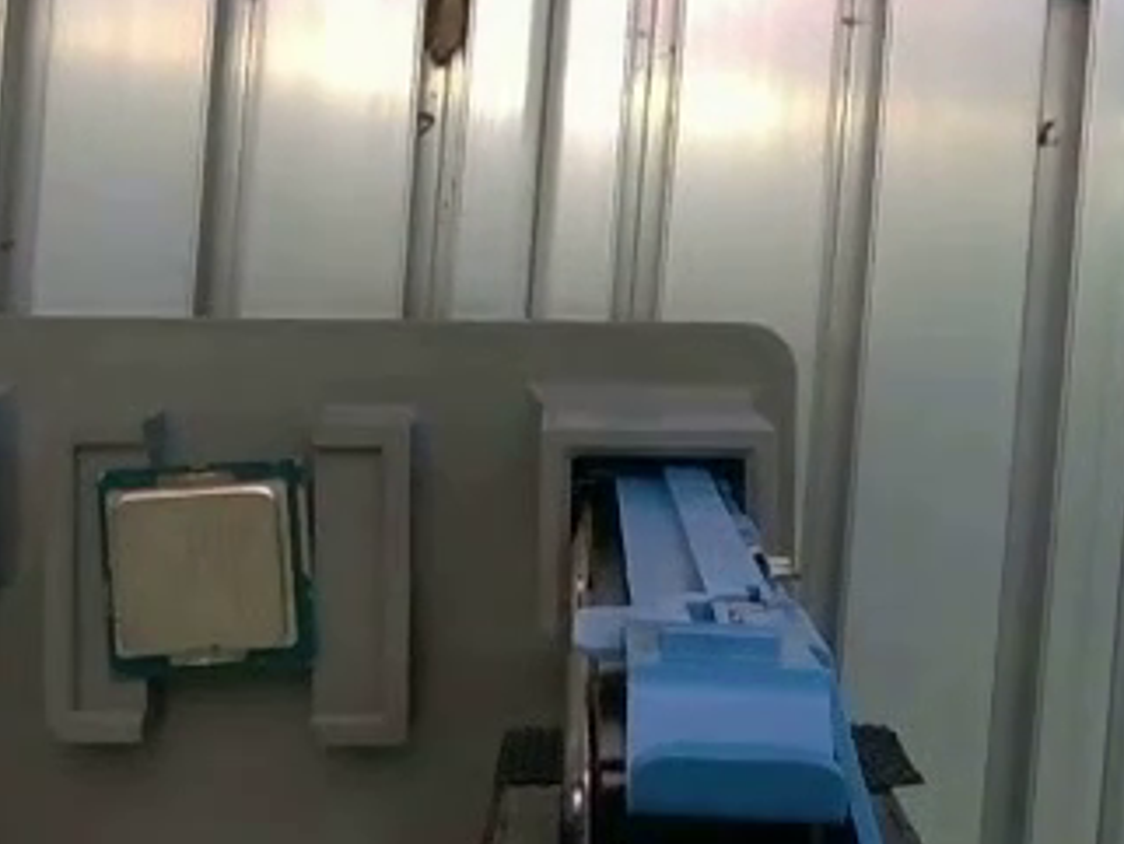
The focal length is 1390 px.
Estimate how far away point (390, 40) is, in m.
0.267
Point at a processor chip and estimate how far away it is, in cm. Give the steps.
Location: (204, 541)
Endpoints: (199, 469), (213, 665)
Size in the image = sqrt((213 - 199)^2 + (665 - 469)^2) = 196 px
True size ≈ 3.5 cm
Depth = focal length * true size / size in the image = 1390 * 3.5 / 196 = 24.8 cm
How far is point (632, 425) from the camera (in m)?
0.224
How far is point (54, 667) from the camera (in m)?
0.247
